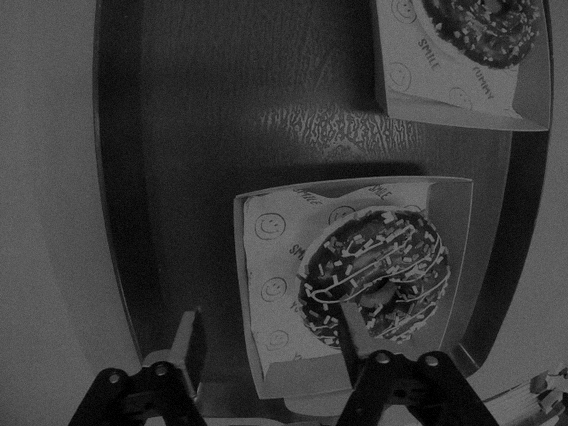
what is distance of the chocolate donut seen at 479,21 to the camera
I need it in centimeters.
It's 12.8 cm away.
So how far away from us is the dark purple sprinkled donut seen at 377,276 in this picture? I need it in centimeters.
The camera is 16.5 cm from the dark purple sprinkled donut seen at 377,276.
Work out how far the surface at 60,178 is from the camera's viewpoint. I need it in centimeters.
That's 17.7 cm.
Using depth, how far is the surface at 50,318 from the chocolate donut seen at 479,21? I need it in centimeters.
Approximately 37.0 cm.
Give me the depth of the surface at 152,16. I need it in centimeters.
15.0 cm or so.
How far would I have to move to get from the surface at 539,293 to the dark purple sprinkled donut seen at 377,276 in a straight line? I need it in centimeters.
Just about 25.8 cm.
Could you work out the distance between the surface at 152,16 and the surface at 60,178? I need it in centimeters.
approx 11.8 cm
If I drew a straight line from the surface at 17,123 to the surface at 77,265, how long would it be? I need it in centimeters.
That's roughly 11.1 cm.
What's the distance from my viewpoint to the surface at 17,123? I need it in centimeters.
Roughly 16.2 cm from the viewpoint.
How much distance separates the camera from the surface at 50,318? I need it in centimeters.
21.6 cm, roughly.
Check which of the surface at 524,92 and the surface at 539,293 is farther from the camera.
That would be the surface at 539,293.
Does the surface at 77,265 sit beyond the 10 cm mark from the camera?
yep
